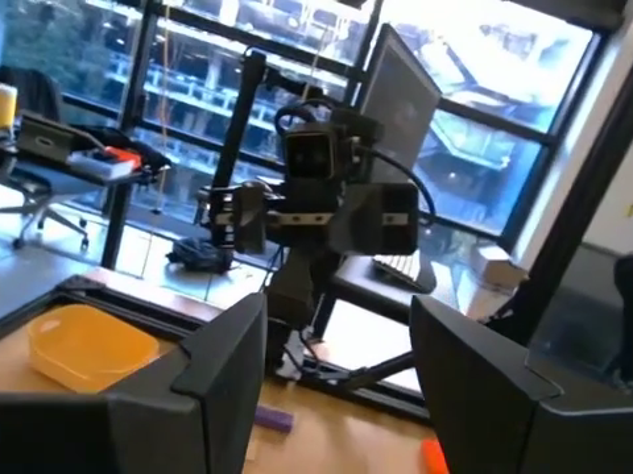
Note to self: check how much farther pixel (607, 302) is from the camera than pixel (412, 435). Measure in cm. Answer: ~145 cm
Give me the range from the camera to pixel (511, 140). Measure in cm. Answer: ~336 cm
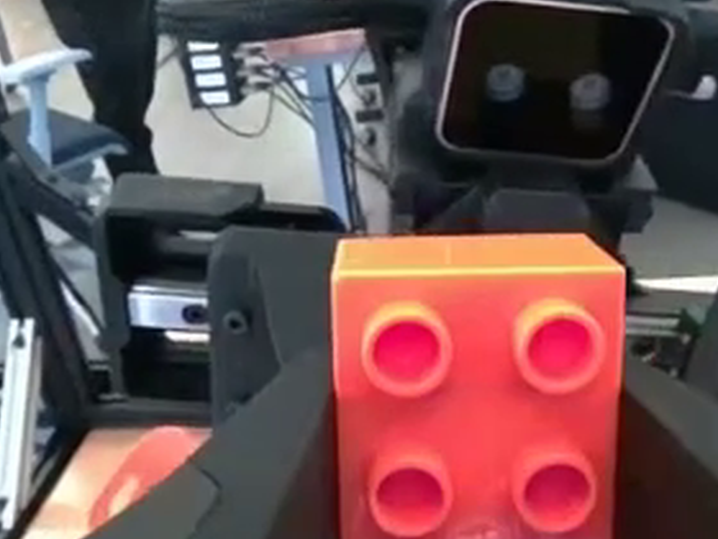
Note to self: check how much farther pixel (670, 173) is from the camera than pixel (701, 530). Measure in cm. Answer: ~244 cm
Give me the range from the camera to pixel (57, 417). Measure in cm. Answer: ~68 cm
